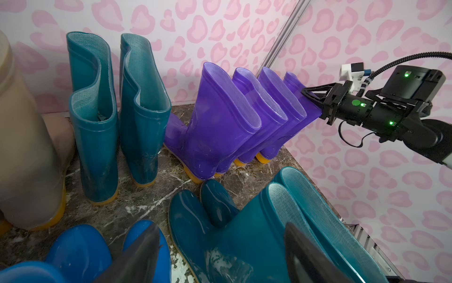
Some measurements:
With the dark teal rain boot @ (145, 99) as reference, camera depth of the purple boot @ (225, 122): farther.
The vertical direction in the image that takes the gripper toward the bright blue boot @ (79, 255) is down.
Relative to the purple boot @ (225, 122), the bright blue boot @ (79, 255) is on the left in the image.
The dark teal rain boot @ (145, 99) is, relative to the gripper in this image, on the left.
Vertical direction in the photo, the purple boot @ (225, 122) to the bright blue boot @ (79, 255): down.
